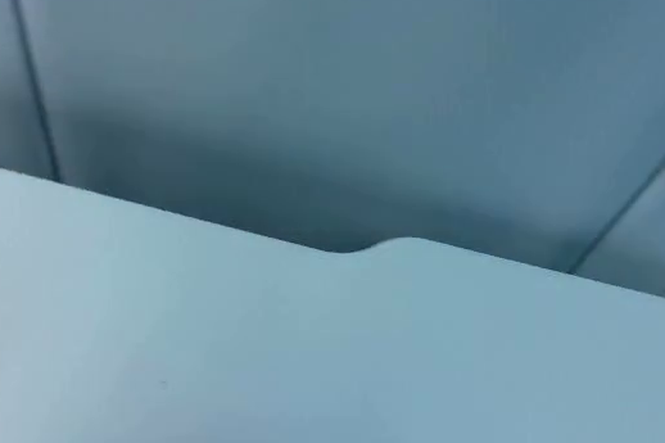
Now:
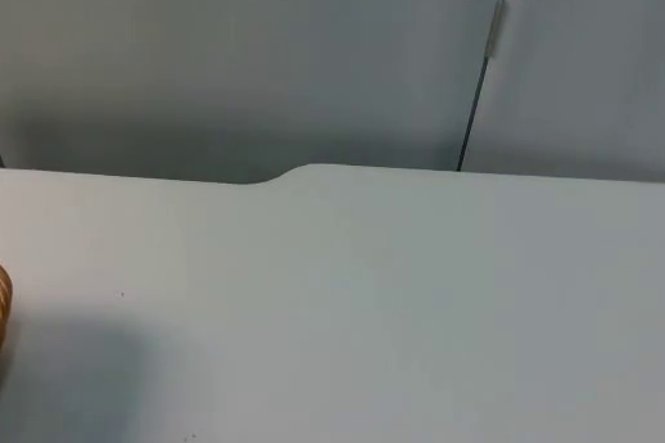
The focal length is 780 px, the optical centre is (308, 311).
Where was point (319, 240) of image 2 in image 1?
[409, 343]
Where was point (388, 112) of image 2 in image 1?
[518, 197]
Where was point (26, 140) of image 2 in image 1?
[87, 143]
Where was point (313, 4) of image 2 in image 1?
[463, 77]
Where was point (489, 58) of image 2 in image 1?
[662, 170]
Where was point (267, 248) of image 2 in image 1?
[348, 344]
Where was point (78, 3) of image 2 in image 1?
[174, 23]
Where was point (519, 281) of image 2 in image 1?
[637, 441]
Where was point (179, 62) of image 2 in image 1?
[281, 103]
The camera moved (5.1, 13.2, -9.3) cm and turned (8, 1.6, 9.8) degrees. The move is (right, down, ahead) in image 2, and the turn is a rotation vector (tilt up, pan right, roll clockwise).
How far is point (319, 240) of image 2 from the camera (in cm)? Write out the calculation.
In image 1: (409, 343)
Lens distortion: small
With the camera's turn undone = (409, 343) rotated by (-8, -1.6, -9.8) degrees = (402, 436)
Parallax in y = 436 − 240 = 196 px
Pixels from centre = 436 − 311 = 125 px
Depth = (focal length × move down − pixels from centre × move ahead) ÷ parallax = (780 × 13.2 − 125 × (-9.3)) ÷ 196 = (10296 − (-1162.5)) ÷ 196 = 11458.5 ÷ 196 = 58.5 cm
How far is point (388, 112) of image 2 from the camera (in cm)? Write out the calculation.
In image 1: (518, 197)
Lens distortion: small
With the camera's turn undone = (518, 197) rotated by (-8, -1.6, -9.8) degrees = (479, 275)
Parallax in y = 275 − 112 = 163 px
Pixels from centre = 275 − 311 = -36 px
Depth = (focal length × move down − pixels from centre × move ahead) ÷ parallax = (780 × 13.2 − (-36) × (-9.3)) ÷ 163 = (10296 − 334.8) ÷ 163 = 9961.2 ÷ 163 = 61.1 cm
